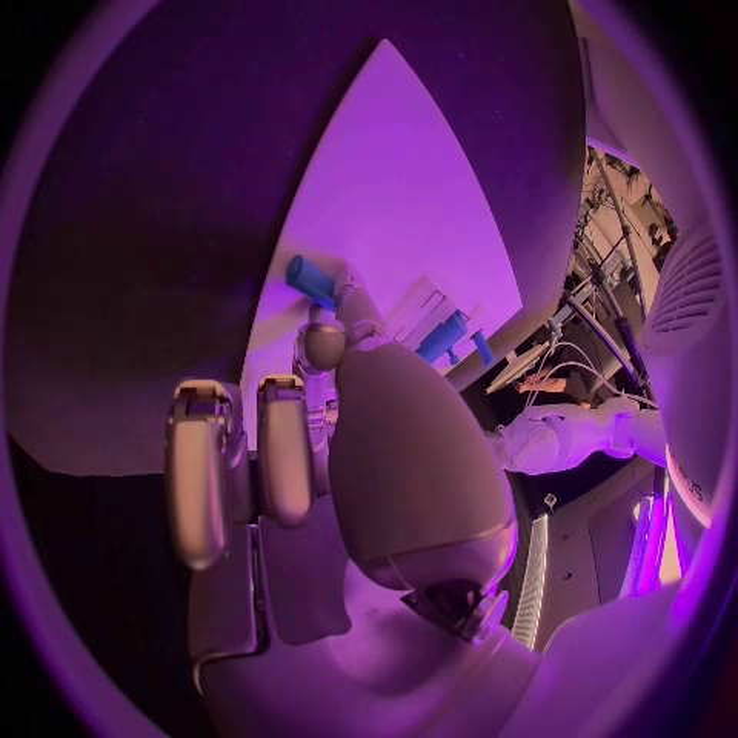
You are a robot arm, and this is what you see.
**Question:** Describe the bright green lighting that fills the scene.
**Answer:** The lighting is purple, not green.

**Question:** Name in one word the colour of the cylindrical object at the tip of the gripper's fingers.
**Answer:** Blue

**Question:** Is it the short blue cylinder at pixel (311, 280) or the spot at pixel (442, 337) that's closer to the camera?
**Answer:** the short blue cylinder

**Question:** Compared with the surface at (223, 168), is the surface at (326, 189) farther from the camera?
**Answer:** yes

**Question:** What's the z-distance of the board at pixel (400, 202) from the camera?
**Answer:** about 100 mm

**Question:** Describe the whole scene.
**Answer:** A fisheye view under purple light shows metallic grey robot fingers and a large rounded robot part in front of a pale, pointed-looking work surface. Several blue pieces are on or near the surface, one of them at the fingertips. On the right are another pale robot part, cables and a cluttered background.

